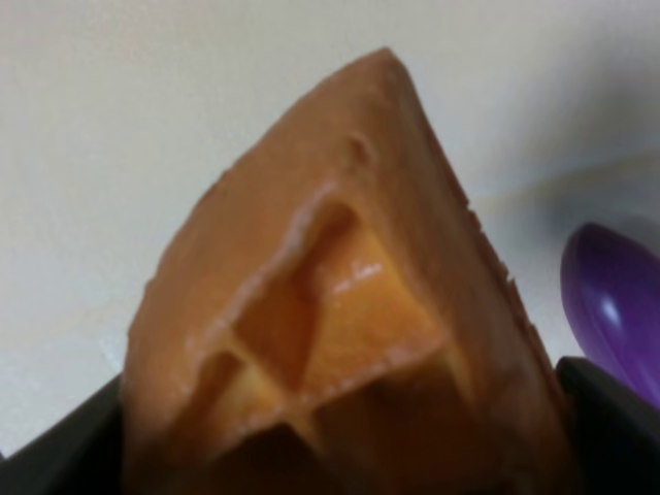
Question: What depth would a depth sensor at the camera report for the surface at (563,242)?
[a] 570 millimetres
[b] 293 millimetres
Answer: [b] 293 millimetres

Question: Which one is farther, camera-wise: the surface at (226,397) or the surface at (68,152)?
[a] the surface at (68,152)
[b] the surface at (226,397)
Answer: [a] the surface at (68,152)

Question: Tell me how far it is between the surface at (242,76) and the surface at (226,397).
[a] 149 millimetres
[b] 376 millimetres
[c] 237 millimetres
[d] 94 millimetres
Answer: [c] 237 millimetres

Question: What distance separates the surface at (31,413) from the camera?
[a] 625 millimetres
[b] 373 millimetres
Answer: [b] 373 millimetres

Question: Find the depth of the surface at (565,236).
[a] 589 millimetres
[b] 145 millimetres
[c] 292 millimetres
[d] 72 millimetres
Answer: [c] 292 millimetres

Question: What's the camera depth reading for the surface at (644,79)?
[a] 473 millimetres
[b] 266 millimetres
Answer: [b] 266 millimetres

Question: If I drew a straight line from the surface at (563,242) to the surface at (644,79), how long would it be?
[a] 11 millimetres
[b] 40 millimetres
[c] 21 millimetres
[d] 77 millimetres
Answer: [d] 77 millimetres

